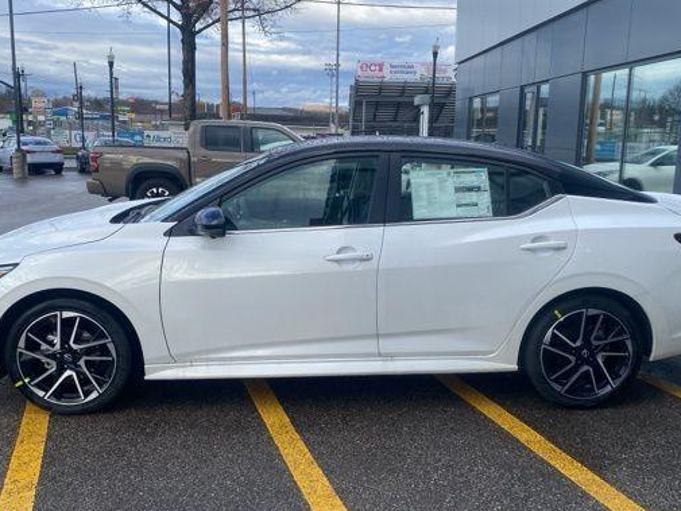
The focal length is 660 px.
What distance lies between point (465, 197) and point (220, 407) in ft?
6.42

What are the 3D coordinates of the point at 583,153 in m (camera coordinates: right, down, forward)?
(4.41, -1.86, 12.04)

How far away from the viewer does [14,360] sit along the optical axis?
379 cm

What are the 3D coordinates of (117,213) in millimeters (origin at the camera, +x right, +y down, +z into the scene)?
(-1485, -280, 4424)

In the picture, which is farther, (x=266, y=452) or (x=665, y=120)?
(x=665, y=120)

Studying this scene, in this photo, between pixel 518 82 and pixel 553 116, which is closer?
pixel 553 116

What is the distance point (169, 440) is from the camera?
3646mm

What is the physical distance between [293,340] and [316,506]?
104cm

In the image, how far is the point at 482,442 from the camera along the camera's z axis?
3.69 meters

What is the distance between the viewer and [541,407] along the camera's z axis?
13.6 feet

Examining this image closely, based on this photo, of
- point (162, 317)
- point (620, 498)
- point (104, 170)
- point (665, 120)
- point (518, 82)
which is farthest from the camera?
point (518, 82)

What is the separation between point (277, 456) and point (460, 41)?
64.2 feet

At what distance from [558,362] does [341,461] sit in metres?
1.50

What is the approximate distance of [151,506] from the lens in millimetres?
3039

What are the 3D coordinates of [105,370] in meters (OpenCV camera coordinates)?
(-1.36, 0.66, 3.85)

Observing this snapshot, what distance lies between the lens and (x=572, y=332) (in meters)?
4.00

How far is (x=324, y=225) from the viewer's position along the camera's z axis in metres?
3.86

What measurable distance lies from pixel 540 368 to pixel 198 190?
7.72 ft

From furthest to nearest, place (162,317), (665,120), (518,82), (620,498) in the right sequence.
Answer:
(518,82) → (665,120) → (162,317) → (620,498)

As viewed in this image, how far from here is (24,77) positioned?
7130 centimetres

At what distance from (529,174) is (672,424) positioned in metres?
1.70

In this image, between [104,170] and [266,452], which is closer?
[266,452]

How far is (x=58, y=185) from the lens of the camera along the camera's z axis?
71.2 feet
